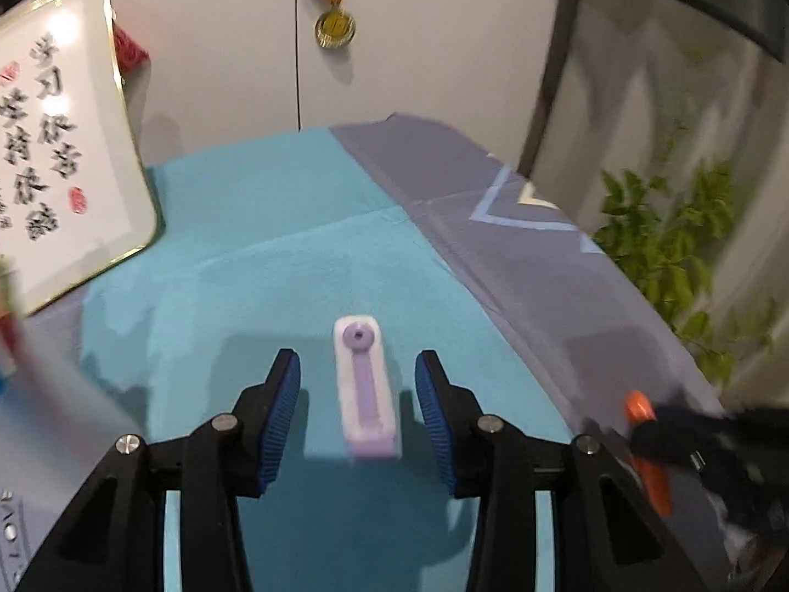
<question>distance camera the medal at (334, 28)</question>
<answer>15.9 in</answer>
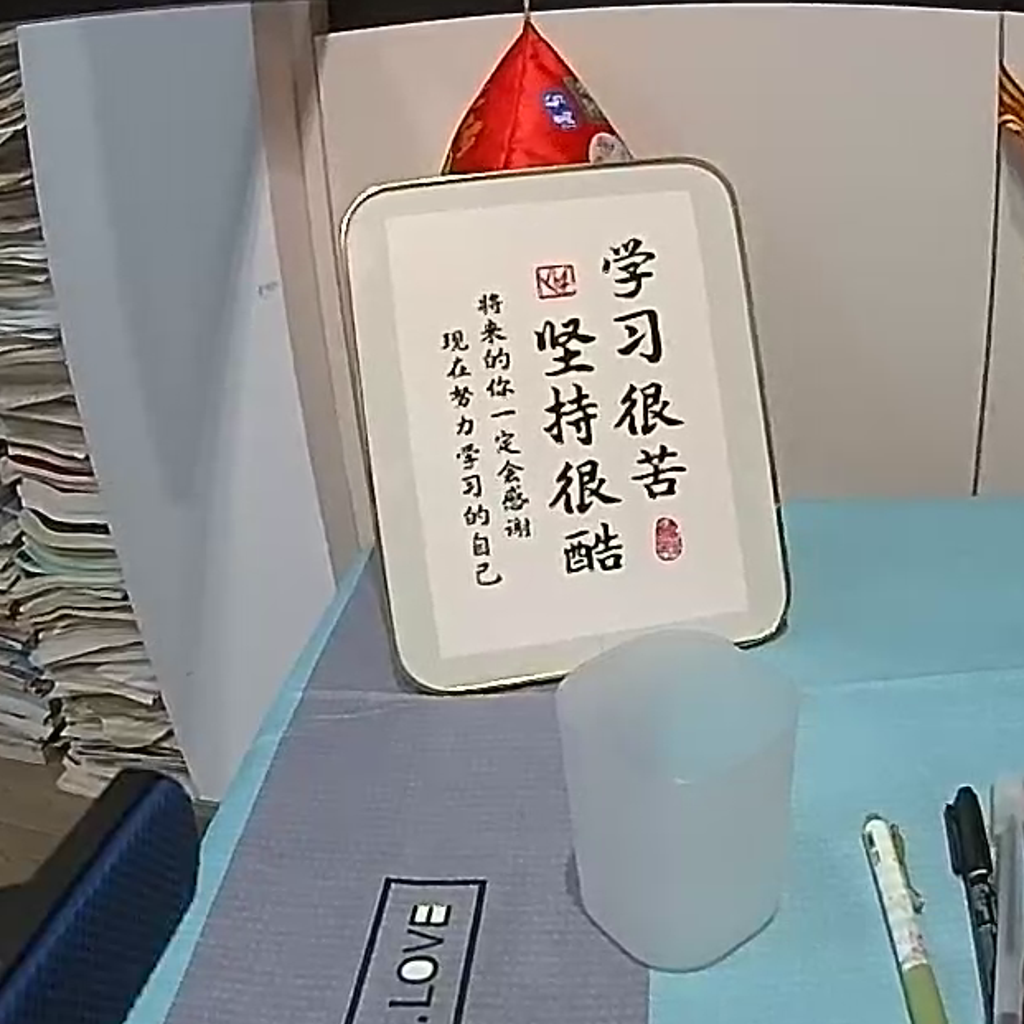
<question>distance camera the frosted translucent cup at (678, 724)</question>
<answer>12.9 in</answer>
